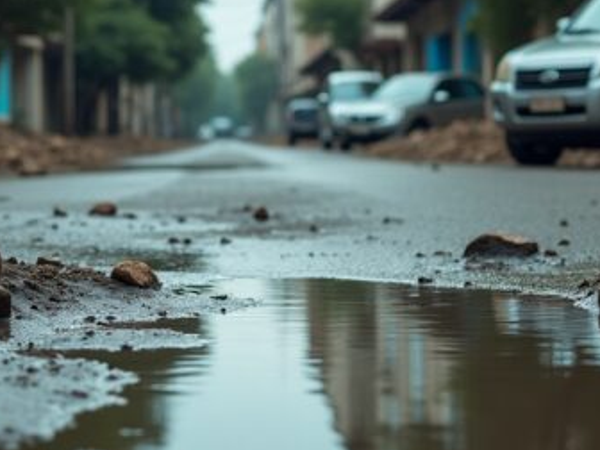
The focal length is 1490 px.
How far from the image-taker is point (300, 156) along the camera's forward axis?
27682mm

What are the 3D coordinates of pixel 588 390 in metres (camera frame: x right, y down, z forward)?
(0.58, 0.33, 3.04)

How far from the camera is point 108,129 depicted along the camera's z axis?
5851 centimetres

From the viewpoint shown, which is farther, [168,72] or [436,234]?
[168,72]

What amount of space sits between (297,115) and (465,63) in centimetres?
1055

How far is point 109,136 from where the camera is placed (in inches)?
2088

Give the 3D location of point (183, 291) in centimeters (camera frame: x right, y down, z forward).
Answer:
(-39, 22, 491)

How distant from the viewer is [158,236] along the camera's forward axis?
7.51 m

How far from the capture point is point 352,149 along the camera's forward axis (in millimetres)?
31789

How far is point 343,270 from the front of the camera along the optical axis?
5.67 meters

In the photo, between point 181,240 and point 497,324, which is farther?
point 181,240

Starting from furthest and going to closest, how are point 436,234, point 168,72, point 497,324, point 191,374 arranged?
point 168,72, point 436,234, point 497,324, point 191,374

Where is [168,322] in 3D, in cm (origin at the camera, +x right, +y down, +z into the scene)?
(-37, 27, 420)

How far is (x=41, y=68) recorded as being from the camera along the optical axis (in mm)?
44864

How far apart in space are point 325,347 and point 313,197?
7478 millimetres

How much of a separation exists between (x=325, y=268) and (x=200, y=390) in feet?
8.93

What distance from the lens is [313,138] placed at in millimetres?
51625

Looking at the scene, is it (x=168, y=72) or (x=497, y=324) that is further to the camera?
(x=168, y=72)

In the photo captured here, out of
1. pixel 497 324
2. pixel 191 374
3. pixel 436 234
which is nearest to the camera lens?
pixel 191 374

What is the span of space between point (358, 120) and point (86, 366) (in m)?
26.4

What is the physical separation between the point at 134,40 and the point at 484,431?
142ft

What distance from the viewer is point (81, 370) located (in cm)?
325

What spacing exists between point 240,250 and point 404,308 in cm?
227
